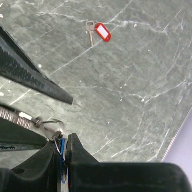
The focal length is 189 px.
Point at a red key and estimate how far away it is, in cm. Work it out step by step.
Position in the image: (101, 32)
Opposite edges: (96, 24), (110, 40)
Span in the image = √((110 - 96)² + (40 - 24)²) = 21 px
True span ≈ 5.0 cm
Depth = focal length · true span / span in the image = 189 · 5.0 / 21 = 45.0 cm
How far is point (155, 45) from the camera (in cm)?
50.2
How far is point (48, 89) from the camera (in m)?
0.117
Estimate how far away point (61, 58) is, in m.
0.400
